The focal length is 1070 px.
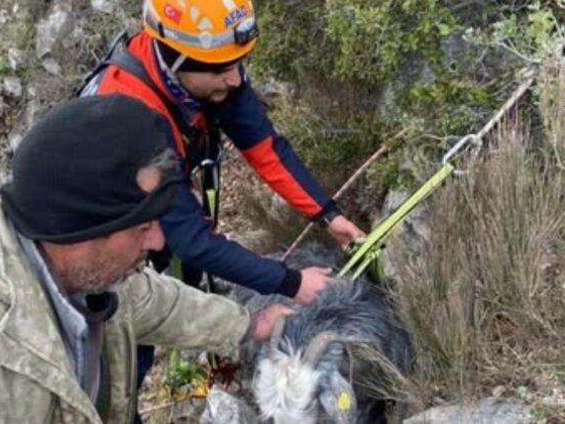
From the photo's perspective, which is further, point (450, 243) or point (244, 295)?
point (244, 295)

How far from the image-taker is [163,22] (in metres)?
4.15

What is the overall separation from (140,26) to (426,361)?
495cm

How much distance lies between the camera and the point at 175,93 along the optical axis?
13.6ft

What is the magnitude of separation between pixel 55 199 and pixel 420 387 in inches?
75.5

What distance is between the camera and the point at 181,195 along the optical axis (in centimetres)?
388

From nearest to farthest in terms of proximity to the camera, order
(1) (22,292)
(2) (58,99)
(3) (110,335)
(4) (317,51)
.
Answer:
1. (1) (22,292)
2. (3) (110,335)
3. (4) (317,51)
4. (2) (58,99)

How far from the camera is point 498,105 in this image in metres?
4.77

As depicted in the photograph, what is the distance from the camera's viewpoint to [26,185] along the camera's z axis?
2463 mm

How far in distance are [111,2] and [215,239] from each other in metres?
5.03

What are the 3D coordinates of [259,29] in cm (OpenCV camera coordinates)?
(-12, -99, 582)

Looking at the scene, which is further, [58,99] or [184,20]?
[58,99]

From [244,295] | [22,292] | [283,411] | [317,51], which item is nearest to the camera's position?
[22,292]

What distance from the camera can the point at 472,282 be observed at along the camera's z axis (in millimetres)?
3883

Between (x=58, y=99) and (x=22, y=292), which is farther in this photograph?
(x=58, y=99)

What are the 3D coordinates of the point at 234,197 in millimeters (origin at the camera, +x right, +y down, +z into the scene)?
(-332, -101, 7380)

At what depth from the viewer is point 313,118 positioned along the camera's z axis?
6012mm

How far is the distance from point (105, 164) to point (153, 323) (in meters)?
1.02

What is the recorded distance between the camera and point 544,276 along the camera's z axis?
12.7 ft

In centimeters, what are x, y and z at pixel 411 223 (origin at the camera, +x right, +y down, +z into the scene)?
(55, 5, 457)

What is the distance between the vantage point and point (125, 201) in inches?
97.6

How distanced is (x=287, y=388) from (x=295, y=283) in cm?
46

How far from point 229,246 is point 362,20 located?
1448mm
